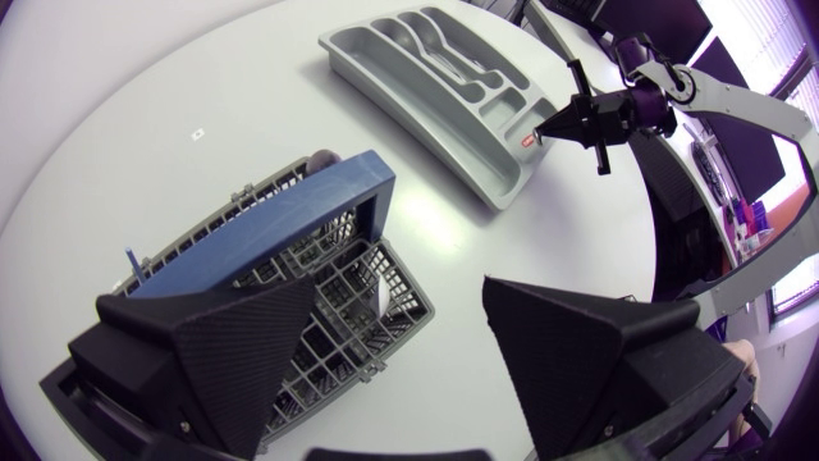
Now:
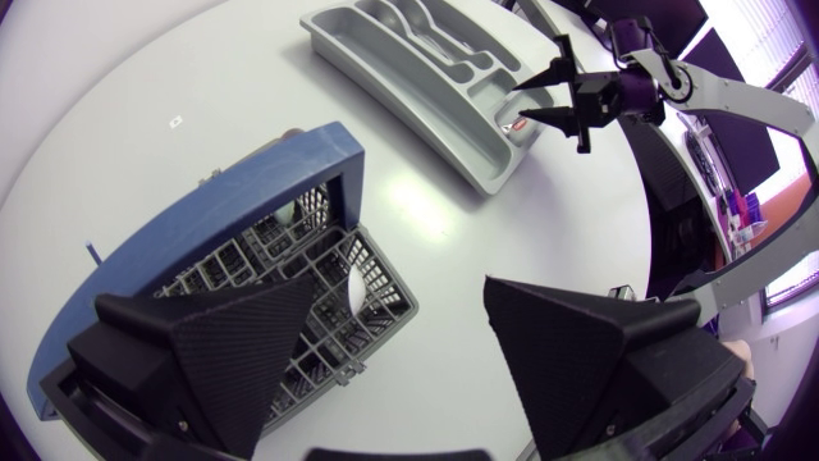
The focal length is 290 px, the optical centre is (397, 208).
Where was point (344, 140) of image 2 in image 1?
[379, 166]
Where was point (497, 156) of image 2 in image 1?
[507, 173]
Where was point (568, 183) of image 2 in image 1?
[575, 197]
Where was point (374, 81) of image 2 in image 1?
[390, 100]
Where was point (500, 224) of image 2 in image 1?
[510, 237]
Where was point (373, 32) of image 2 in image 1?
[388, 51]
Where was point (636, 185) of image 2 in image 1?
[642, 196]
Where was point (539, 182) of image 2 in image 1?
[547, 197]
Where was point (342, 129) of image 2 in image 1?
[376, 157]
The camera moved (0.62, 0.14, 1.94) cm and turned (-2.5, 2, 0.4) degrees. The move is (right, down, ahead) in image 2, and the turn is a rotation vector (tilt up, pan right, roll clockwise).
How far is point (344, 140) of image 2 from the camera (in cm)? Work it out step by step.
Same point in image 1: (379, 166)
Lens distortion: small
With the camera's turn undone = (379, 166) rotated by (2.5, -2, -0.4) degrees = (368, 153)
Disparity in x = 368 - 344 = 24 px
Pixels from centre = 368 - 397 = -29 px
Depth = (focal length * move right - pixels from centre * move ahead) / disparity = (290 * 0.62 - (-29) * 1.94) / 24 = (179.8 - (-56.26)) / 24 = 236.06 / 24 = 9.8 cm
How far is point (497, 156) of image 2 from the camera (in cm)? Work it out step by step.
Same point in image 1: (507, 173)
Lens distortion: small
With the camera's turn undone = (507, 173) rotated by (2.5, -2, -0.4) degrees = (496, 160)
Disparity in y = 160 - 156 = 4 px, too small to triangulate
Depth ~ 37.2 cm
